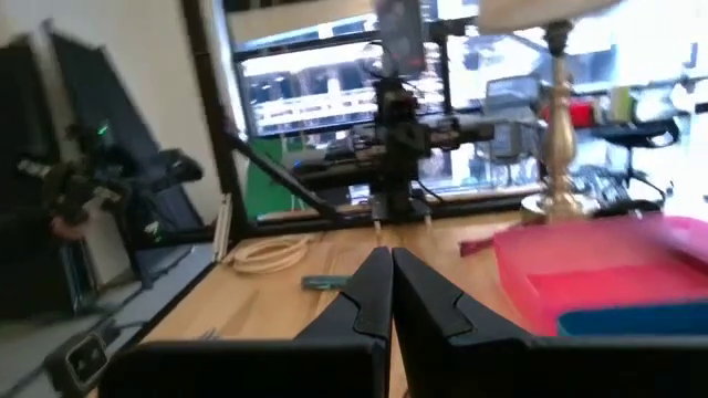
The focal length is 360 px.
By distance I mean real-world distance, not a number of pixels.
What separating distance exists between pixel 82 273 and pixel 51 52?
5.445ft

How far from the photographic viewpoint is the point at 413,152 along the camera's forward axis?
57.7cm

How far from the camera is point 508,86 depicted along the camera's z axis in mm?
3012

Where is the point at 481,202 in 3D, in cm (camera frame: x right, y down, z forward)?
(26.2, 0.6, 78.1)

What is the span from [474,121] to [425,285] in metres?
1.093

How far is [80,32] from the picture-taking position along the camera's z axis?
241.1cm

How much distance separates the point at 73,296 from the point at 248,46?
256.6 cm

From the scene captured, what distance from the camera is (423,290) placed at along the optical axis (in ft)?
0.249

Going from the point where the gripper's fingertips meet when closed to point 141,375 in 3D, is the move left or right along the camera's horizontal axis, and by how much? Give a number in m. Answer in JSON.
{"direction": "left", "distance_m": 0.033}

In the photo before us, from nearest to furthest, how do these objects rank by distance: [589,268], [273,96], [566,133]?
[589,268] → [566,133] → [273,96]

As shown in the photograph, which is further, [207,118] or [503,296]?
[207,118]

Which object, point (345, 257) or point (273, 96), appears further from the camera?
point (273, 96)

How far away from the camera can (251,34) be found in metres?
3.344

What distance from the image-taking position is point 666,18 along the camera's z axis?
298.7 centimetres

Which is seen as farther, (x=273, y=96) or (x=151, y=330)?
(x=273, y=96)

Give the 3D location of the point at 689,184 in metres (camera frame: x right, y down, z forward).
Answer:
(2.817, -0.136, 3.055)

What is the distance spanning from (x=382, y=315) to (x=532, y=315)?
368mm

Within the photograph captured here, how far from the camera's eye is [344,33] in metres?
3.282

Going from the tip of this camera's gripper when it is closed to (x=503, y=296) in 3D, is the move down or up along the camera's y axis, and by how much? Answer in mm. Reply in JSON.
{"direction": "down", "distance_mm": 106}

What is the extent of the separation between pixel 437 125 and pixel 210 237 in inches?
22.36

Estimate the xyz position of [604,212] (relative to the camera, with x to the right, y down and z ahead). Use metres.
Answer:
(0.430, 0.023, 0.631)

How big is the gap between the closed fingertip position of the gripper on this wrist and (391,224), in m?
0.663

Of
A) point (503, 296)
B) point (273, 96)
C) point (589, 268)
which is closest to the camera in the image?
point (503, 296)

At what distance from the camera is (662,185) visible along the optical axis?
3062 mm

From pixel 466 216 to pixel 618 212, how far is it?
0.878ft

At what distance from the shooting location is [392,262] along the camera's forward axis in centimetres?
9.3

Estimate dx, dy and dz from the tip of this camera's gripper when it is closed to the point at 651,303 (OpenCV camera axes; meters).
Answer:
(0.264, 0.080, 0.228)
